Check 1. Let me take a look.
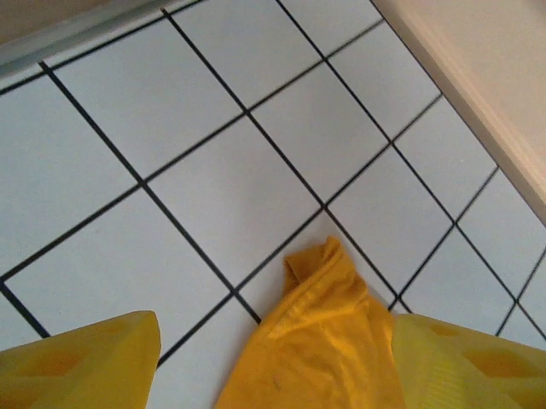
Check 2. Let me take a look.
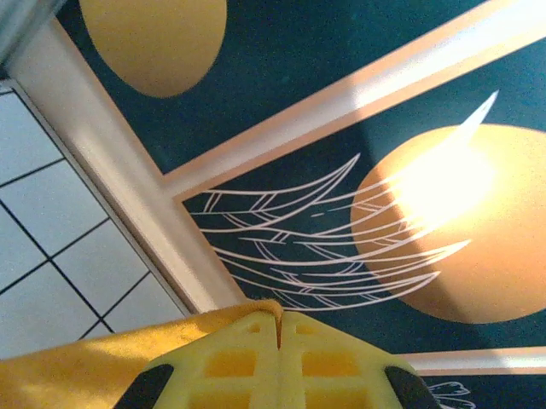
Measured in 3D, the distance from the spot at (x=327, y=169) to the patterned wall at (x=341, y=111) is 0.062 meters.
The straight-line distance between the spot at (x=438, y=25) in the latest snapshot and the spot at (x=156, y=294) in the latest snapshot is 0.480 meters.
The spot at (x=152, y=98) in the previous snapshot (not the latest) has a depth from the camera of 0.249 meters.
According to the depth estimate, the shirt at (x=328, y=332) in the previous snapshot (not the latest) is 0.243 meters from the camera.
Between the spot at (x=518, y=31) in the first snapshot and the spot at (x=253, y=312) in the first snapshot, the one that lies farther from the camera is the spot at (x=518, y=31) in the first snapshot.
